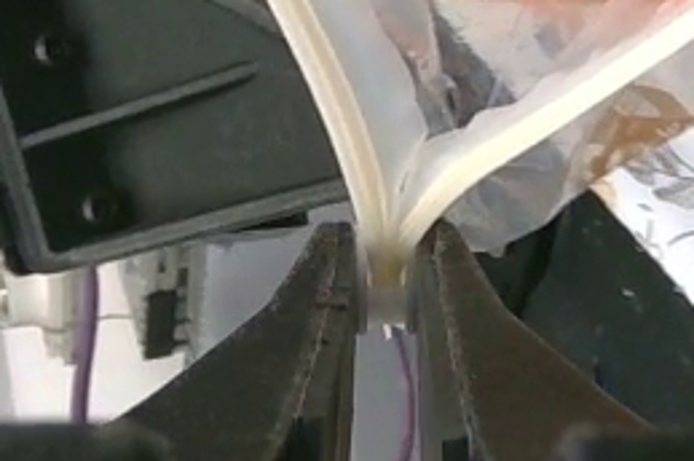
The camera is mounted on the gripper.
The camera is 207 mm above the table.
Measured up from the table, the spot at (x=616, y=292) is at 0 mm.
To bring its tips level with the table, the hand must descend 147 mm.
